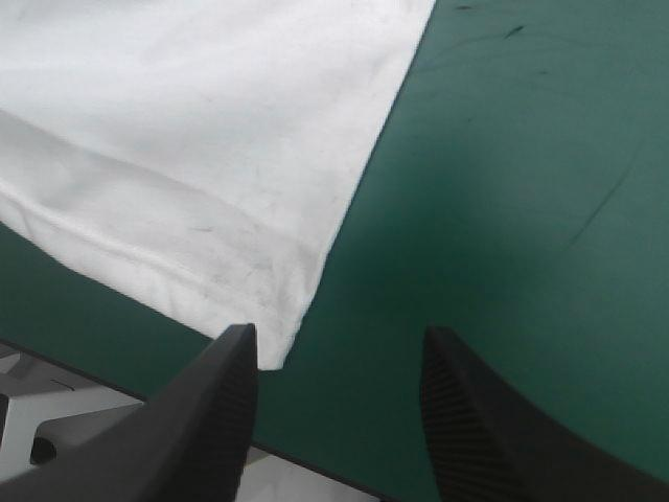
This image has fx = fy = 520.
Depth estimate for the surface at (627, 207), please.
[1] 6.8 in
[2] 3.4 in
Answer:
1
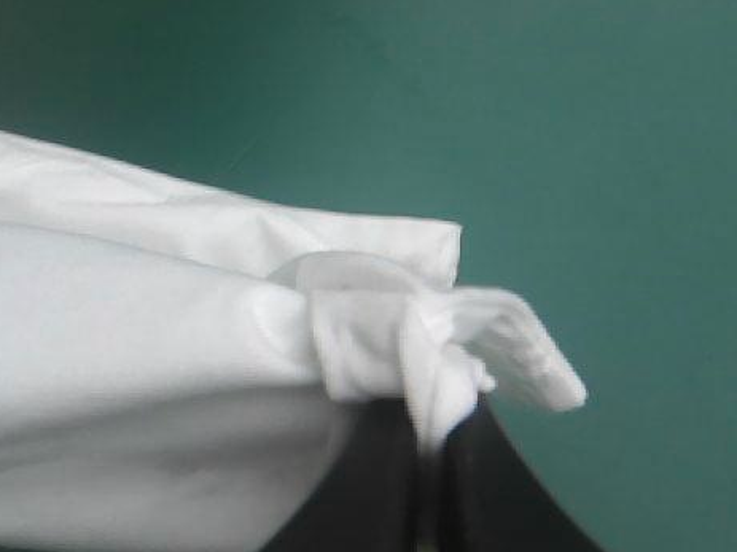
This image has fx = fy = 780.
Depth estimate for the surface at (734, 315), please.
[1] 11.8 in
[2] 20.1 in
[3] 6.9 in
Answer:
1
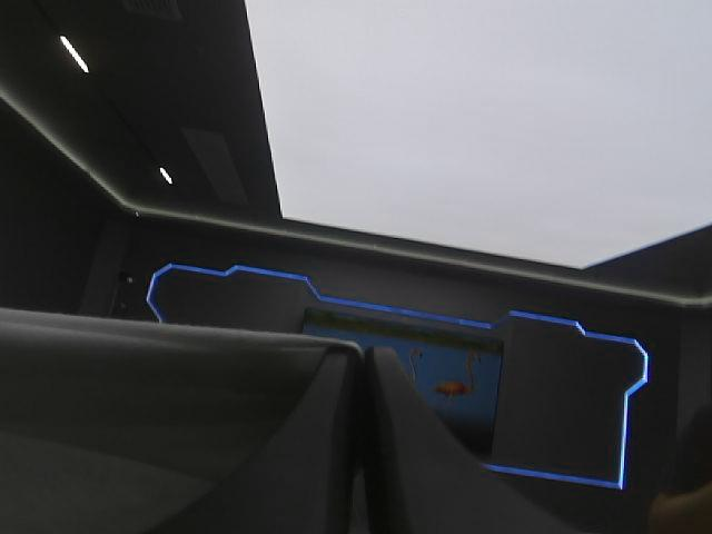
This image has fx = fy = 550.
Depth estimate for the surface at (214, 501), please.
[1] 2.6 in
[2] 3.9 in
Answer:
1
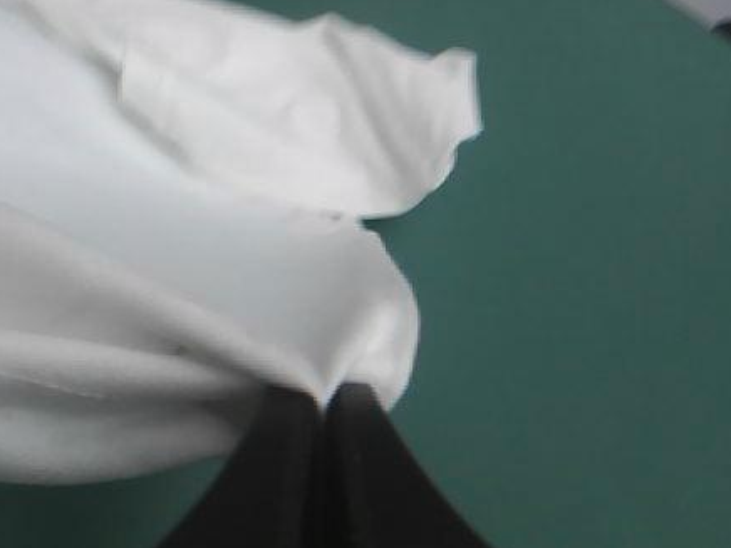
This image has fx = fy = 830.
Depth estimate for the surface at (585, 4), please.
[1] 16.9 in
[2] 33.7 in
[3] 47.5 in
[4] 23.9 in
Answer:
4
